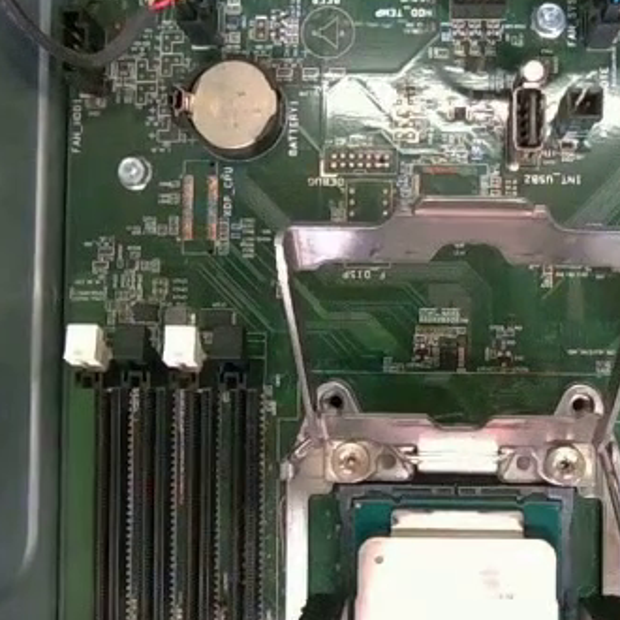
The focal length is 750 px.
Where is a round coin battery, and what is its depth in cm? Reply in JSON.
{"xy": [233, 108], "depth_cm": 16.4}
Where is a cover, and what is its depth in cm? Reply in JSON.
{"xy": [474, 233], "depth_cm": 16.6}
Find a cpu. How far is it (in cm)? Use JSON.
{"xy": [455, 613], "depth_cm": 15.5}
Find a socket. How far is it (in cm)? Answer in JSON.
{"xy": [455, 495], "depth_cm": 16.3}
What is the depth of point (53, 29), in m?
0.165
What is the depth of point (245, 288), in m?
0.169
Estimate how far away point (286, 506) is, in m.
0.166
